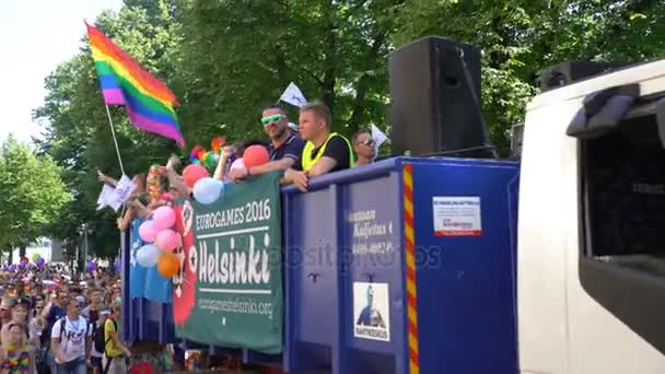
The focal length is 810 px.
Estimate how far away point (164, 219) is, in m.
6.648
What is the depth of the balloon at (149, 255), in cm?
689.1
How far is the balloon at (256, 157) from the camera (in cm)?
531.2
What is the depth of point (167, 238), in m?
6.500
